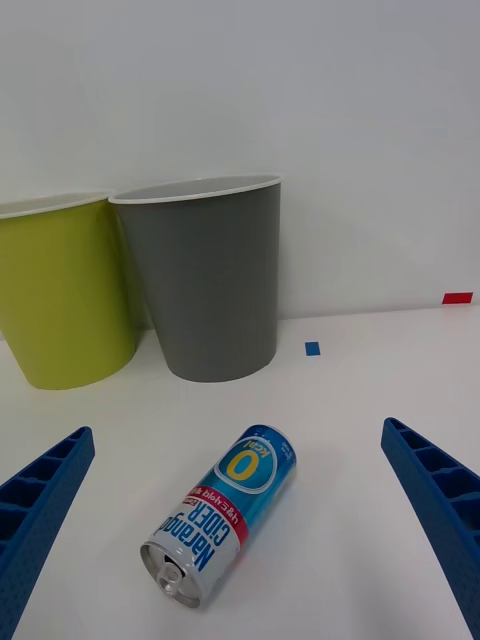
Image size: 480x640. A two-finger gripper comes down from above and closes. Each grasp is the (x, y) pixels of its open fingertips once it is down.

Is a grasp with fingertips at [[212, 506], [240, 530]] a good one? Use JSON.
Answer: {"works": false, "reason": "too_narrow"}

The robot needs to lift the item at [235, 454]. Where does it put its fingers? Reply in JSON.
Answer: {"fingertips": [[175, 503], [264, 561]]}

